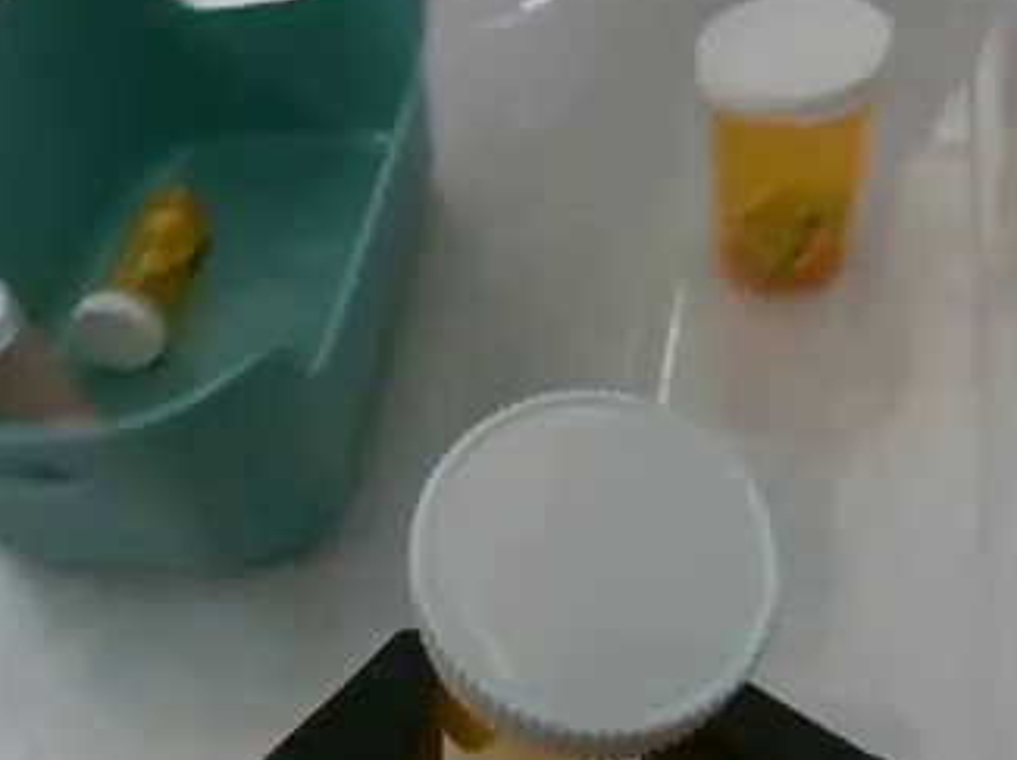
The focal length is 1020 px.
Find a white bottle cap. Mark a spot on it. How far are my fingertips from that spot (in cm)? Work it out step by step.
Where the fingertips would meet: at (547, 678), depth ≈ 11.0 cm
White bottle cap: at (114, 323), depth ≈ 31.2 cm
Forward = object depth - fingertip depth = 31.2 - 11.0 = 20.2 cm
Right of the fingertips ≈ -11.4 cm
Down from the fingertips ≈ -7.4 cm
Distance = sqrt(forward^2 + right^2 + down^2) = sqrt(20.2^2 + (-11.4)^2 + (-7.4)^2) = 24.3 cm
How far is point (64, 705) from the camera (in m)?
0.267
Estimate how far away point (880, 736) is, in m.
0.223
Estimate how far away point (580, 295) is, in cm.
30.8
